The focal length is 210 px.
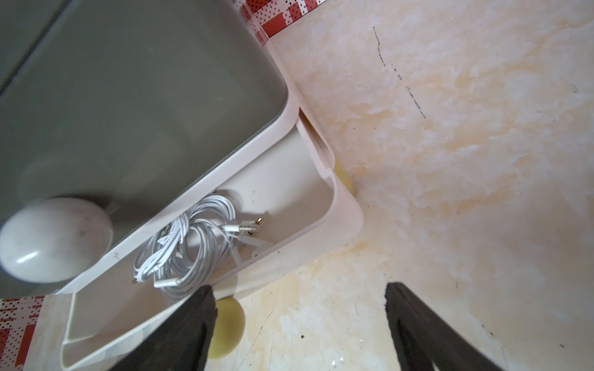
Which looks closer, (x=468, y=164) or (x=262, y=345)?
(x=468, y=164)

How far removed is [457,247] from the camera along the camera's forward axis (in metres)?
0.168

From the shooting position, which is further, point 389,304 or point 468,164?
point 468,164

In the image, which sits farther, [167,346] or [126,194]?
[126,194]

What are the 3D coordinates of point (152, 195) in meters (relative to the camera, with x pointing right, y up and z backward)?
(-0.072, -0.006, -0.102)

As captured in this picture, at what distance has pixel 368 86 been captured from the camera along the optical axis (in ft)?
0.815

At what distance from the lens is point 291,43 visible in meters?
0.335

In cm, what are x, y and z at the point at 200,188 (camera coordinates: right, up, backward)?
(-5.3, -0.3, -11.2)

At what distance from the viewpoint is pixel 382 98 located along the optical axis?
236mm

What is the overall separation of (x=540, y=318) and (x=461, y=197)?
8.6 centimetres

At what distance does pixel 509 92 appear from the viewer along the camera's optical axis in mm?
184

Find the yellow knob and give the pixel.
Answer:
[226,328]

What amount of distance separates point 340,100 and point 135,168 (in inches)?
9.02

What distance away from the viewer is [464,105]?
19.6 cm

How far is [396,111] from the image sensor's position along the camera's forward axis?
22.4 centimetres

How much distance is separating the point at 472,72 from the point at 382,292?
0.214m

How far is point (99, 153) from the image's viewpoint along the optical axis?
76 mm

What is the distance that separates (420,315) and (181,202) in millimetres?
121
